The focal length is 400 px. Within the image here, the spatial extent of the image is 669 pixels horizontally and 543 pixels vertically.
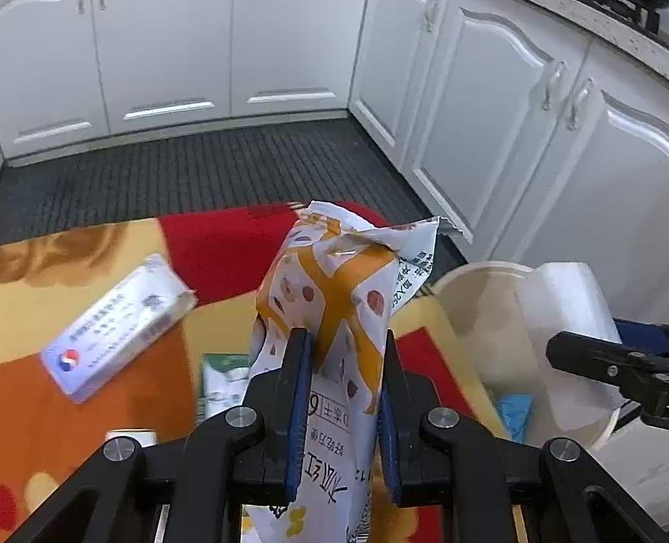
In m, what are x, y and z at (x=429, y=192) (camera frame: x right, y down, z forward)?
(0.272, -0.225, 1.116)

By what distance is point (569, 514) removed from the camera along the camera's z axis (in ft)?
0.164

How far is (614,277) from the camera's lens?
1.961ft

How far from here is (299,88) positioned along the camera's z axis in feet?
4.485

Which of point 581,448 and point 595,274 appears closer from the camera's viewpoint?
point 581,448

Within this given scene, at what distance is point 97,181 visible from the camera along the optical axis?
113.0 cm

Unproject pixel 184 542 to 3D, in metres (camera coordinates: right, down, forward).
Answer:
(-0.023, 0.042, 0.048)

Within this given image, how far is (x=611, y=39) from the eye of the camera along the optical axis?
1.462 ft

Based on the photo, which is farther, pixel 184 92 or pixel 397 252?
pixel 184 92

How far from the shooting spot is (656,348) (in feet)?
0.548

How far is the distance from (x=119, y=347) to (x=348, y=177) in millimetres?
1123

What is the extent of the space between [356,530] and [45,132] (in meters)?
1.535

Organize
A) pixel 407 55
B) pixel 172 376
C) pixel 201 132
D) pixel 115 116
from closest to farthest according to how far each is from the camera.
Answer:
1. pixel 172 376
2. pixel 407 55
3. pixel 115 116
4. pixel 201 132

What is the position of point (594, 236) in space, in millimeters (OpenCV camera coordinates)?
(477, -58, 624)

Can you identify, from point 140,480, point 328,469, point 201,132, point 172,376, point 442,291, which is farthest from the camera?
point 201,132

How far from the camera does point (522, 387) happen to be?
0.546 meters

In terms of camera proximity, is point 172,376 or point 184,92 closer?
point 172,376

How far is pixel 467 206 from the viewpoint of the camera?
38.39 inches

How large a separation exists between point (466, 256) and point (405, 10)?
74.3 cm

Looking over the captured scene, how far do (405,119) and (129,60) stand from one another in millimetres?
914

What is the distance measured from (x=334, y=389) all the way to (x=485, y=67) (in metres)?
0.899

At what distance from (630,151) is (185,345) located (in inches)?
27.00

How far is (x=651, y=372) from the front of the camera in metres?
0.118
